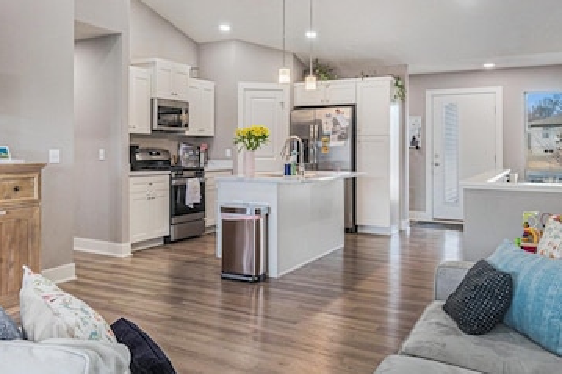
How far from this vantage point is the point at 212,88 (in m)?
7.49

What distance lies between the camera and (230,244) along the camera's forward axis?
478 cm

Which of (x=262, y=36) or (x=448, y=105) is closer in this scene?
(x=262, y=36)

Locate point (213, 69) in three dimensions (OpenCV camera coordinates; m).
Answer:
(-1.02, -1.78, 7.66)

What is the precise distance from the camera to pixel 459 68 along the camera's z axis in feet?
27.8

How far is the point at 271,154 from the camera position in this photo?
7.77 meters

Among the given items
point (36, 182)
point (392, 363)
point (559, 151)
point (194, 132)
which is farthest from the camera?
point (559, 151)

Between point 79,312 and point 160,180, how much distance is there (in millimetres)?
5268

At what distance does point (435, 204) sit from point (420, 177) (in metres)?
0.49

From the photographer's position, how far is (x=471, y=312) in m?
2.30

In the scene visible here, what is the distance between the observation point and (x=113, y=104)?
18.0 ft

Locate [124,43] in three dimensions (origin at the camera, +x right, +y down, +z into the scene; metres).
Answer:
(-1.72, -1.59, 5.41)

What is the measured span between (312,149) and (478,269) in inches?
210

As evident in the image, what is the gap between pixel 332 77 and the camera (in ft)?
27.5

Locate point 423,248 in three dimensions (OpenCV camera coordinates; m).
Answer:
(1.65, 0.71, 6.65)

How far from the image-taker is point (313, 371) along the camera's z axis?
114 inches

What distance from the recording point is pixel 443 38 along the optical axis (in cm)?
705

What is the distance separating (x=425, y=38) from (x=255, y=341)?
5.21 metres

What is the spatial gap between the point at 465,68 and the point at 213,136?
13.3 feet

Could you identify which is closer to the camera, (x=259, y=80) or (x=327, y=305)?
(x=327, y=305)

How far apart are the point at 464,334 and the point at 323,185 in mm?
3713

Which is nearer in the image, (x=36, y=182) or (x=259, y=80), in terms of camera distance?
(x=36, y=182)

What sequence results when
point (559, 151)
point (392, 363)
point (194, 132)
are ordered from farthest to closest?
point (559, 151)
point (194, 132)
point (392, 363)
